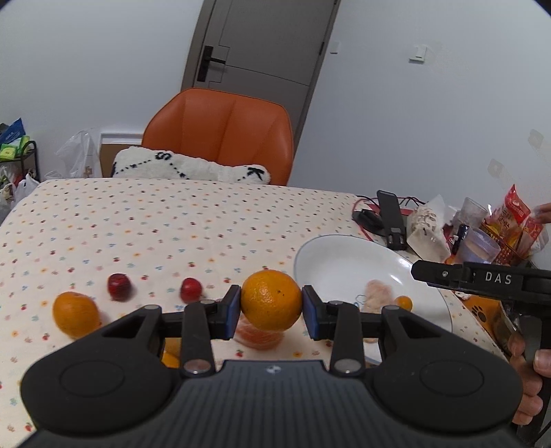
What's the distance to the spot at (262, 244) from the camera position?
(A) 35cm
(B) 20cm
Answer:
A
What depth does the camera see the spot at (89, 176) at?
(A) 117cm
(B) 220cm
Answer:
A
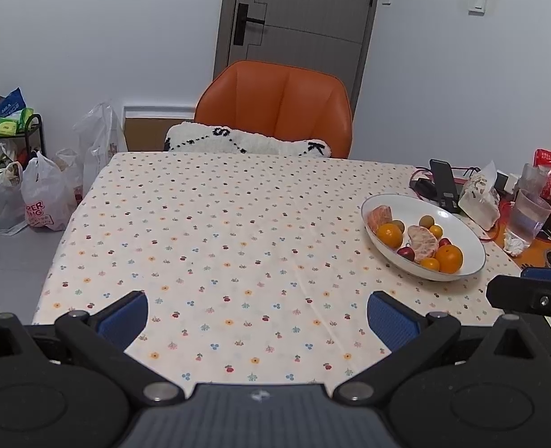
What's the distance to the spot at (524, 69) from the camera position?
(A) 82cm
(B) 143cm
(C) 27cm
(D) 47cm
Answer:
A
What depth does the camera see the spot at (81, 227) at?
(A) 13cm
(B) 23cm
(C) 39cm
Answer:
C
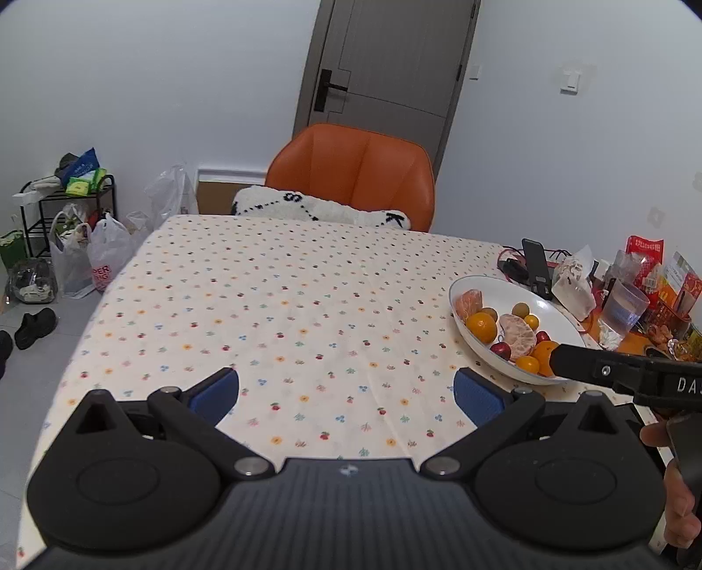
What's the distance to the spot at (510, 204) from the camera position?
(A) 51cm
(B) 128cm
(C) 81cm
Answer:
B
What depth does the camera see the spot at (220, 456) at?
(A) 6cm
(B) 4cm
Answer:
A
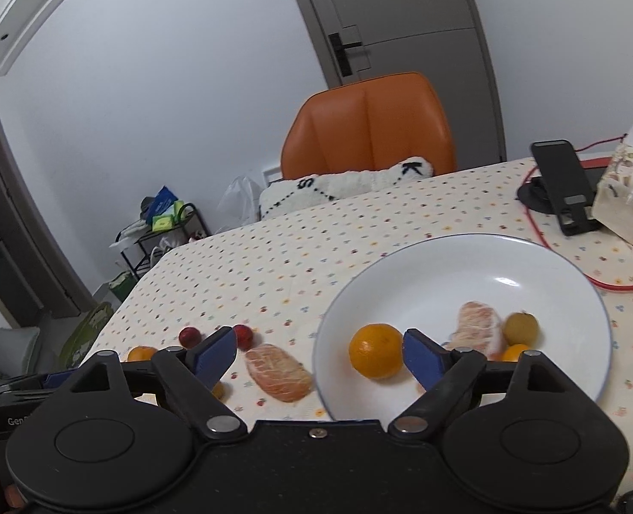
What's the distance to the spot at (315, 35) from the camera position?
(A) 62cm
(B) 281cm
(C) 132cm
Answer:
C
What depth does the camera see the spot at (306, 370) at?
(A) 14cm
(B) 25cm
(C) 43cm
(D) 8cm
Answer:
B
